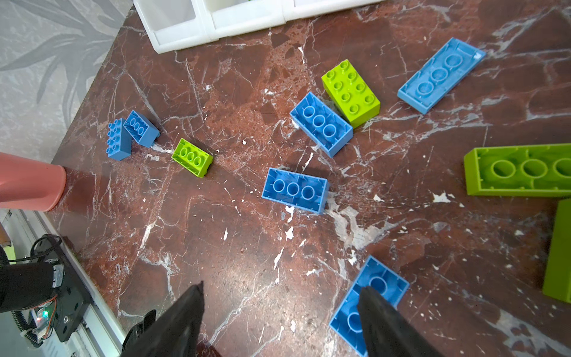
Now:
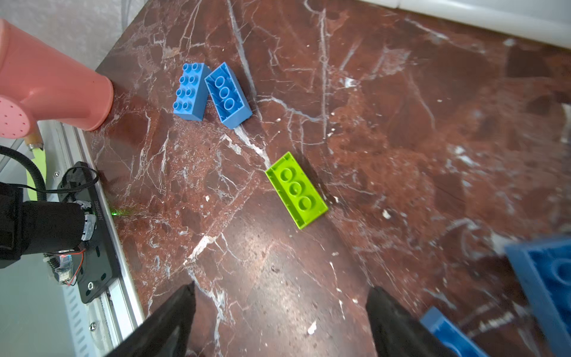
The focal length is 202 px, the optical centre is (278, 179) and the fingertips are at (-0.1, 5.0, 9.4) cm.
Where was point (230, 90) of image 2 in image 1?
[139, 123]
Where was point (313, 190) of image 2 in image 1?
[202, 152]
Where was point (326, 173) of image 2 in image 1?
[209, 140]
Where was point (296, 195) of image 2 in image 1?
[192, 159]
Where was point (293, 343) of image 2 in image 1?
[217, 252]
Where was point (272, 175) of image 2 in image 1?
[176, 156]
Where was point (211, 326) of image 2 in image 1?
[165, 284]
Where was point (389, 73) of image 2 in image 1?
[225, 73]
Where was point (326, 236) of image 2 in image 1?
[218, 174]
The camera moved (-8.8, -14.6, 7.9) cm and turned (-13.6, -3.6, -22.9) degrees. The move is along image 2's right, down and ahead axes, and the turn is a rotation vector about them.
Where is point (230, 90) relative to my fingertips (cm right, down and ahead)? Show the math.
In image 1: (139, 123)
Lens distortion: small
Corrected for the turn = (139, 123) rotated by (13.6, 3.6, 22.9) degrees = (185, 17)
Disparity in y = 17 - 90 = -73 px
Pixels from centre = 17 - 179 = -162 px
Depth = (focal length · move down - pixels from centre · move ahead) / disparity = (202 · (-14.6) - (-162) · 7.9) / (-73) = (-2949.2 - (-1279.8)) / (-73) = -1669.4 / (-73) = 22.9 cm
Right of the camera ≈ -5.4 cm
Down from the camera ≈ -9.5 cm
Offset = (right, down, depth) - fingertips = (-5.4, -9.5, 22.9) - (-0.1, 5.0, 9.4) = (-5.3, -14.5, 13.5) cm
Is that point where the fingertips would close? no
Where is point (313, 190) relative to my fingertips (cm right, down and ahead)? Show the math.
In image 1: (202, 152)
Lens distortion: small
Corrected for the turn = (202, 152) rotated by (13.6, 3.6, 22.9) degrees = (238, 75)
Disparity in y = 75 - 190 = -115 px
Pixels from centre = 75 - 179 = -104 px
Depth = (focal length · move down - pixels from centre · move ahead) / disparity = (202 · (-14.6) - (-104) · 7.9) / (-115) = (-2949.2 - (-821.6)) / (-115) = -2127.6 / (-115) = 18.5 cm
Right of the camera = (x - centre x) · depth / focal length = (313 - 278) · 18.5 / 202 = 3.2 cm
Down from the camera = (y - centre y) · depth / focal length = (190 - 179) · 18.5 / 202 = 1.0 cm
Offset = (right, down, depth) - fingertips = (3.2, 1.0, 18.5) - (-0.1, 5.0, 9.4) = (3.3, -4.0, 9.1) cm
Is that point where the fingertips would close? no
